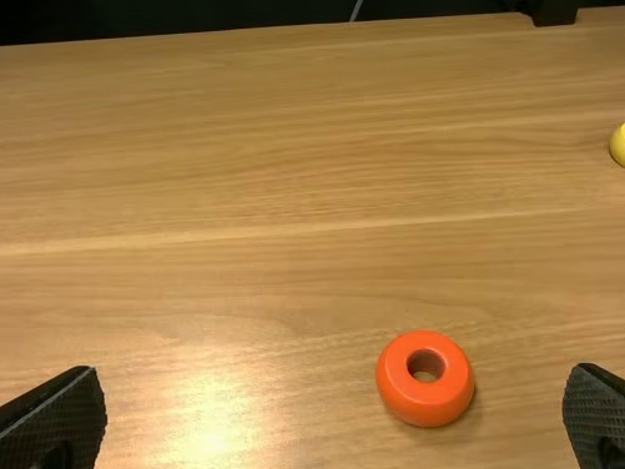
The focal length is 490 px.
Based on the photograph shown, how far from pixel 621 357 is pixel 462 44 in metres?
0.38

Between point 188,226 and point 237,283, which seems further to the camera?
point 188,226

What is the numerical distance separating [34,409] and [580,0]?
618 mm

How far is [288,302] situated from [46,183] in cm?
22.2

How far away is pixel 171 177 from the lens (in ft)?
1.20

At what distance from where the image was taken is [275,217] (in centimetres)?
32.3

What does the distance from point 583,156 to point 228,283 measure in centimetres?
26.9

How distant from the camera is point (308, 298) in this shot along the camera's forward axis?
0.27 m

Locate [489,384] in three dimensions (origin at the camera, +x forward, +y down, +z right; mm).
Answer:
(226, 70, 83)

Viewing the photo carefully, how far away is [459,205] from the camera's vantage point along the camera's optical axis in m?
0.32

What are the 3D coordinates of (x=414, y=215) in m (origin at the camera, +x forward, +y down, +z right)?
(0.316, -0.013, 0.067)

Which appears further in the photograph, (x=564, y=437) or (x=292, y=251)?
(x=292, y=251)

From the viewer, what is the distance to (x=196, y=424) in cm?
22.3

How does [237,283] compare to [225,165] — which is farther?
[225,165]

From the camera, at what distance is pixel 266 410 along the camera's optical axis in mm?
226

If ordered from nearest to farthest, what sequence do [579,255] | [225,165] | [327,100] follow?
[579,255] < [225,165] < [327,100]

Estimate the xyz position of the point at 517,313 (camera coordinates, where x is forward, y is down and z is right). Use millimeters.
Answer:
(254, 42, 108)

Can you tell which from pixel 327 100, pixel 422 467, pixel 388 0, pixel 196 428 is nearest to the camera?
pixel 422 467

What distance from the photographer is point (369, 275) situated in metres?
0.28

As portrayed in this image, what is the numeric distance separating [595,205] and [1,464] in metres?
0.34

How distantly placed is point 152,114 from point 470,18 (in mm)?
377

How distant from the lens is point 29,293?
28.9 centimetres

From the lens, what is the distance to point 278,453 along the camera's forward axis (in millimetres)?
211
